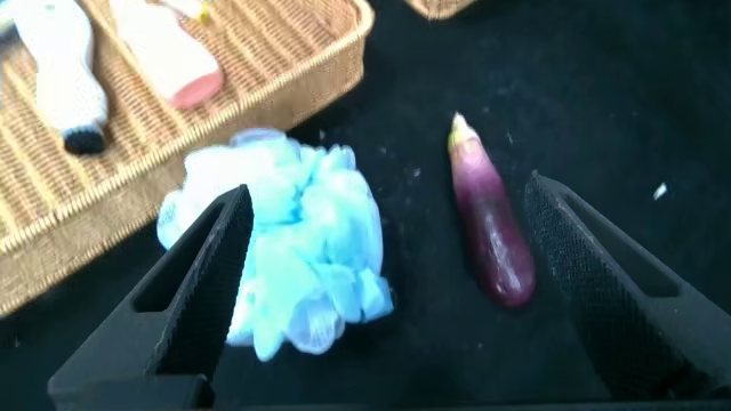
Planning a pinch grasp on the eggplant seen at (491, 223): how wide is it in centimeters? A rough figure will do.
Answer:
Probably around 4 cm.
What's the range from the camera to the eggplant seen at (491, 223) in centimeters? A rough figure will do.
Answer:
Around 28 cm.
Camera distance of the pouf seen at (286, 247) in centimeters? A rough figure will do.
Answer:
19 cm.
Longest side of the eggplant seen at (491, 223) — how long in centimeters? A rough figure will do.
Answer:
Best guess, 17 cm.
